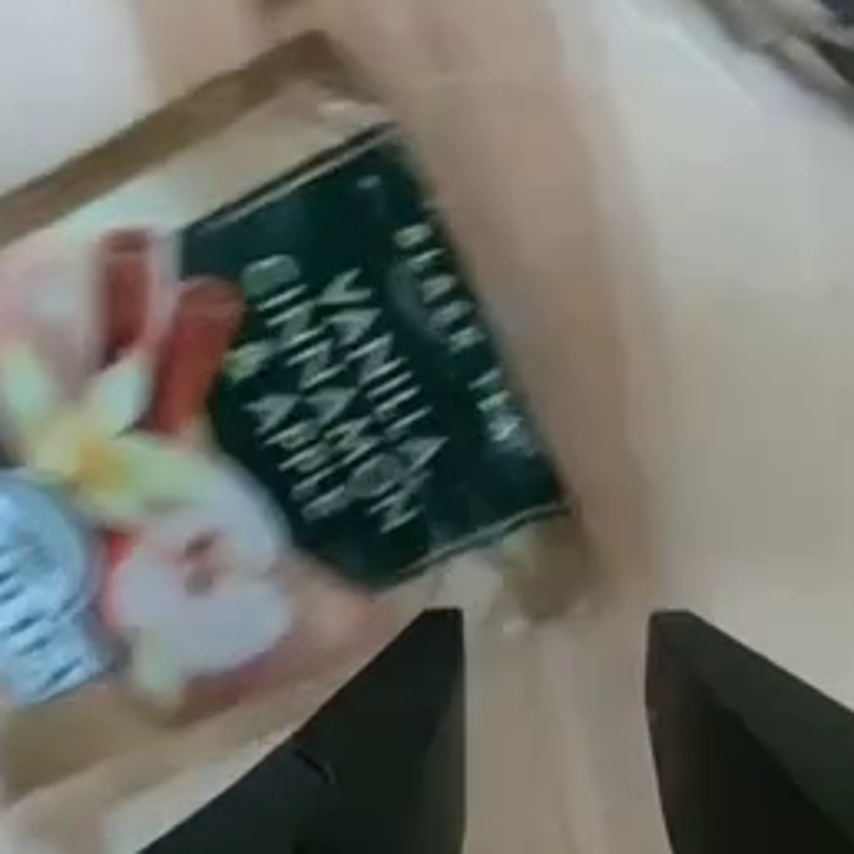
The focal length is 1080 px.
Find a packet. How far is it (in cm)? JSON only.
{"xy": [143, 425], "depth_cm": 11.6}
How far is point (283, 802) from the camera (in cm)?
6.7
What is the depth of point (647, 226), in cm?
11.1
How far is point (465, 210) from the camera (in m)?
0.111
